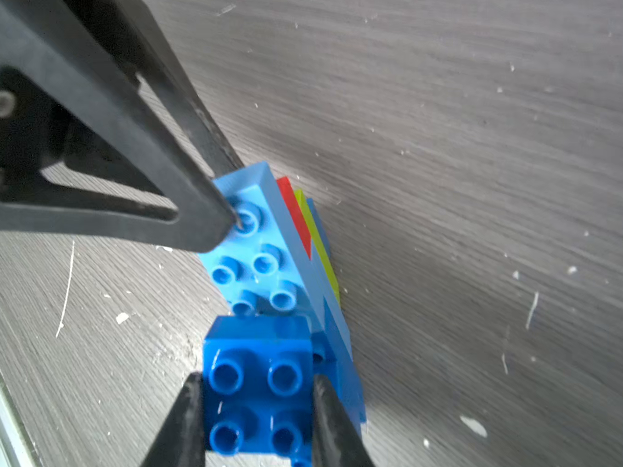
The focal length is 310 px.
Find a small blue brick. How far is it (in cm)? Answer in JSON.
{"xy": [258, 350], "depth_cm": 8.2}
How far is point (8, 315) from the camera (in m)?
0.298
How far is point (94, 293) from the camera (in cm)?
25.9
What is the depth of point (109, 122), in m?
0.072
